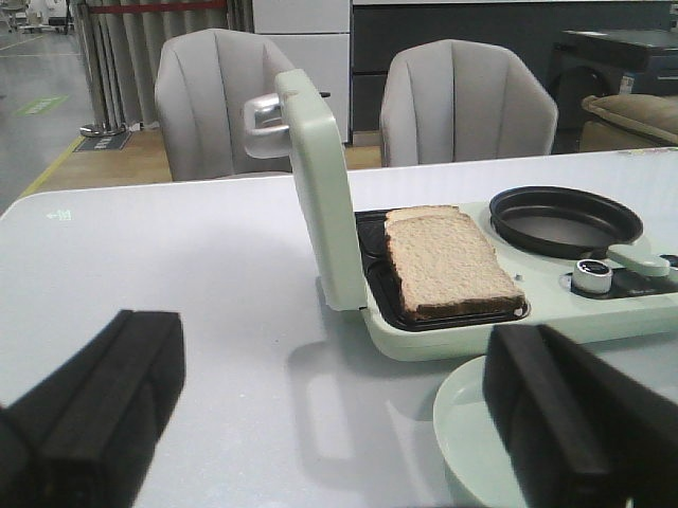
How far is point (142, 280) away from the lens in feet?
2.062

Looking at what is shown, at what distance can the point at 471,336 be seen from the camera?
45.1cm

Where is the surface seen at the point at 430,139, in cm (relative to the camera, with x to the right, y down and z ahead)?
(25.4, -25.7, 146.0)

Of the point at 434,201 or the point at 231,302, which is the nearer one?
the point at 231,302

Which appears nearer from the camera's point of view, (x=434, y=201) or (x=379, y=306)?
(x=379, y=306)

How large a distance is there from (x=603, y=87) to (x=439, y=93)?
100.3cm

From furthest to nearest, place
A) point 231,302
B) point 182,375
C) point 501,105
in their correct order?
point 501,105 → point 231,302 → point 182,375

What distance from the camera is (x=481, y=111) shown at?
1453mm

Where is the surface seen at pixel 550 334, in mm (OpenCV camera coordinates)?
(39, 19, 97)

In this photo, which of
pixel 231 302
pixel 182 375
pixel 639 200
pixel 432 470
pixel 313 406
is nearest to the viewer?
pixel 182 375

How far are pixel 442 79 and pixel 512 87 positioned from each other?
0.616ft

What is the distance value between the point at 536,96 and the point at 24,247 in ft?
4.006

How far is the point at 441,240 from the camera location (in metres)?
0.526

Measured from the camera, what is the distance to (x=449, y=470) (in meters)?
0.369

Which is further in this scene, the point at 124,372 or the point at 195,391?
the point at 195,391

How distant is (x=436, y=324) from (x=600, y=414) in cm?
38.0

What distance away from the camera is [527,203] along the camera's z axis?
0.675 metres

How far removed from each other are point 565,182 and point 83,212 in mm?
797

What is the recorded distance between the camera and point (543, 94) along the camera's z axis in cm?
137.7

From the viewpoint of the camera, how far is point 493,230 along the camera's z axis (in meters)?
0.614

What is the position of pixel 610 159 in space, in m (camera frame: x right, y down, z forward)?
(0.526, -0.139, 1.018)

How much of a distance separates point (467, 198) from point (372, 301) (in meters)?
0.426

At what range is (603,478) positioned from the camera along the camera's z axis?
0.236ft
